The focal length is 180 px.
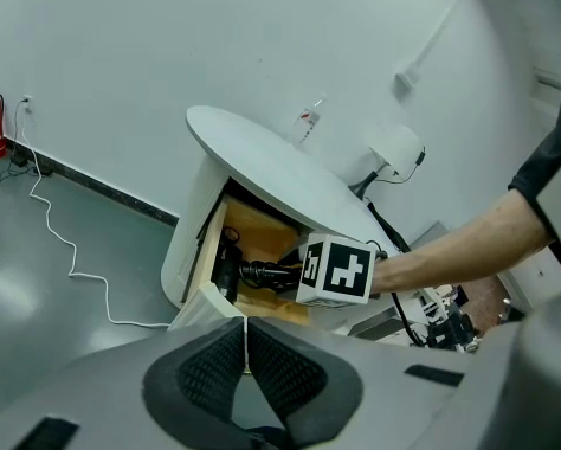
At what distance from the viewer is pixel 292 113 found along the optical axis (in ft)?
2.261

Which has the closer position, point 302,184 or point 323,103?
point 302,184

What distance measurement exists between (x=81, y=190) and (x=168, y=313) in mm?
929

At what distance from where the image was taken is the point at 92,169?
64.9cm

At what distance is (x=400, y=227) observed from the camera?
116.8cm

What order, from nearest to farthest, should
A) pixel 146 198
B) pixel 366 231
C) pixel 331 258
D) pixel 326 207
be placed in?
pixel 331 258 → pixel 326 207 → pixel 366 231 → pixel 146 198

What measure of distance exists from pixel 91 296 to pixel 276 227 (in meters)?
0.807

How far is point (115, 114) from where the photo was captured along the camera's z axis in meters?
0.525

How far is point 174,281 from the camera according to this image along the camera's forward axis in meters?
0.582

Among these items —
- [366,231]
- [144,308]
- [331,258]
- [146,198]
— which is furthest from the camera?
[146,198]

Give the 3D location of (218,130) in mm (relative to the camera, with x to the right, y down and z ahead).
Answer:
(-119, -194, 324)

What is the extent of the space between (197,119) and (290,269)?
13.87 inches

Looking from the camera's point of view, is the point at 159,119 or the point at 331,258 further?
the point at 159,119

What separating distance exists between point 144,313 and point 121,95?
38.92 inches

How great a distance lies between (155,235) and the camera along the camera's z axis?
2.818ft

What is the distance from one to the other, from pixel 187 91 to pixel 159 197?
57.4 centimetres

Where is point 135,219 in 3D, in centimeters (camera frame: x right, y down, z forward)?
(-83.3, -3.7, 82.4)

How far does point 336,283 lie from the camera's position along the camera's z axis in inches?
7.47

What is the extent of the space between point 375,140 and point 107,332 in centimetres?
143.6

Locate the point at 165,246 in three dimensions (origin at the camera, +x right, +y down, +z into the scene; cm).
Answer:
(-63.8, 12.3, 85.7)

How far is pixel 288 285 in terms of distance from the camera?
12.46 inches

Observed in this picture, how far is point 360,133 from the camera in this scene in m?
0.773

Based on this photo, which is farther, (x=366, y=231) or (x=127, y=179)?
(x=127, y=179)
